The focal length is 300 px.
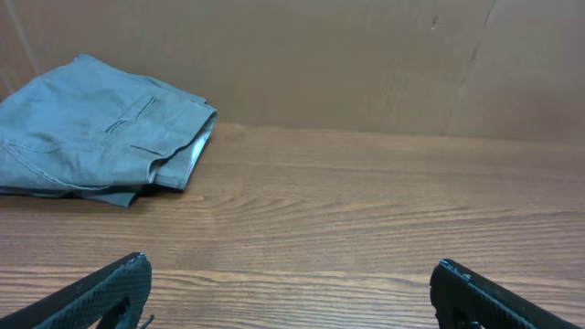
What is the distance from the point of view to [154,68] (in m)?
0.557

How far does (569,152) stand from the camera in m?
0.615

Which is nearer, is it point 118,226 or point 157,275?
point 157,275

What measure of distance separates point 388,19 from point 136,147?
45.9 centimetres

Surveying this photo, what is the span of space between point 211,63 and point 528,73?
0.619 meters

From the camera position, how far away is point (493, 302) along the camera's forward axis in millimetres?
68

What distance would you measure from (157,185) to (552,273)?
49.1cm

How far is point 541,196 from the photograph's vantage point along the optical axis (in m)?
0.459

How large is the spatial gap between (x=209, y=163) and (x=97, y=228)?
18.3 cm

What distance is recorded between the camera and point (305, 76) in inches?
22.34

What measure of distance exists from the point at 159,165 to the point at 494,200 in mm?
478

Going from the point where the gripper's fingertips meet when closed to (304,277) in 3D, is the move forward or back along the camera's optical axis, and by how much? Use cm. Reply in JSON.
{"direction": "forward", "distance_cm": 20.2}

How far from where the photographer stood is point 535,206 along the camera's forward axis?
433 millimetres

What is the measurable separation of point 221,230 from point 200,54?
1.160ft

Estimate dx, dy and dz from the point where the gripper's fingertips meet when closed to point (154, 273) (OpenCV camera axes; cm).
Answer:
(-13.5, 7.2, 19.2)

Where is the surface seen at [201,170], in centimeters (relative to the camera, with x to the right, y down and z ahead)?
(-14.2, 0.8, 45.4)

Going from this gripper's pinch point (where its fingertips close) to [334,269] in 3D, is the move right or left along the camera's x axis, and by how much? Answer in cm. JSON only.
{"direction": "right", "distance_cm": 4.2}

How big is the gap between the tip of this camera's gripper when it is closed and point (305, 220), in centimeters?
27.8

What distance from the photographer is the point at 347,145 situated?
0.565m

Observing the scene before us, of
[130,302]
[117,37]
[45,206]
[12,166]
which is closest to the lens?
[130,302]

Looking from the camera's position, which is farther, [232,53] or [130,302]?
[232,53]

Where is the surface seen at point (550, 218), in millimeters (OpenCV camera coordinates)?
(358, 75, 409)

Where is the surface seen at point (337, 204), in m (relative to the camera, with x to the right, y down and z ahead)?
(0.059, 0.053, 0.405)

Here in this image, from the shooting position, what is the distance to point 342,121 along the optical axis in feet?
2.033

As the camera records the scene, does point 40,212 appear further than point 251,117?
No

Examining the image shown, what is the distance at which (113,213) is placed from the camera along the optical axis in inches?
14.07

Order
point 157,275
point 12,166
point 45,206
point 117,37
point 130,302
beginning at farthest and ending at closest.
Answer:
1. point 117,37
2. point 45,206
3. point 12,166
4. point 157,275
5. point 130,302
